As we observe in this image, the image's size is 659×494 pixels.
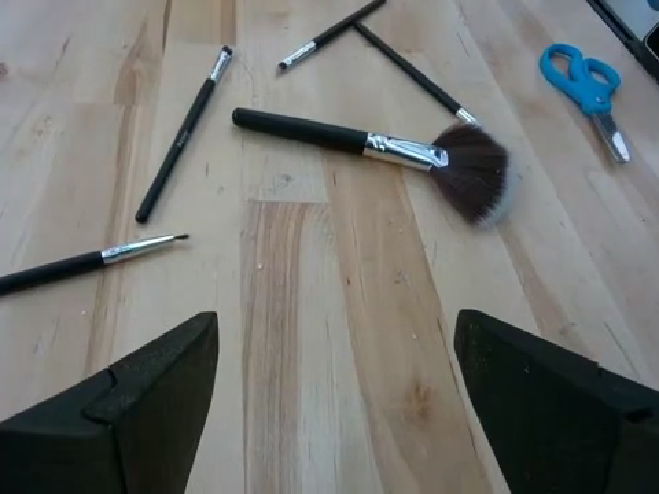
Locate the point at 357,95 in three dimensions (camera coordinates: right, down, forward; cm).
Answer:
(1.6, -9.1, 26.9)

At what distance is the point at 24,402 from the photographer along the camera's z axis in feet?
0.452

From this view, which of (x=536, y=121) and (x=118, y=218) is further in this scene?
(x=536, y=121)

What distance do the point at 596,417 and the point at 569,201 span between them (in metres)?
0.213

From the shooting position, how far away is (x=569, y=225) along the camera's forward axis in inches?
9.45

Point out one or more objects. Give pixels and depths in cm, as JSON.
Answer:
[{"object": "fluffy black brush", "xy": [479, 168], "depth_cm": 23.2}]

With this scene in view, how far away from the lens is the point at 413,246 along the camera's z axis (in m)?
0.210

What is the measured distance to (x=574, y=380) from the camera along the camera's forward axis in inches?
2.82

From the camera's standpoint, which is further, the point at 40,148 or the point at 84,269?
the point at 40,148

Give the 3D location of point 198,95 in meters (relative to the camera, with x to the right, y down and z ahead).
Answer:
(-0.071, -0.082, 0.236)

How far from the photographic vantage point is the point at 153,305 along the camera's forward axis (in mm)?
167

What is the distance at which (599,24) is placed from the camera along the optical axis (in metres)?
0.392

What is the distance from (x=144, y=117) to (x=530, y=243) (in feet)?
0.674

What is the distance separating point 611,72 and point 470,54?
10.4cm

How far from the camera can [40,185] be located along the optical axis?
187 mm

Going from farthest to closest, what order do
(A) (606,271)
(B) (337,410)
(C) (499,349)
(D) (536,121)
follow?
(D) (536,121) > (A) (606,271) > (B) (337,410) > (C) (499,349)

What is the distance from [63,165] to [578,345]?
24.3cm

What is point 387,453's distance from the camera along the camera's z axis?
0.154m
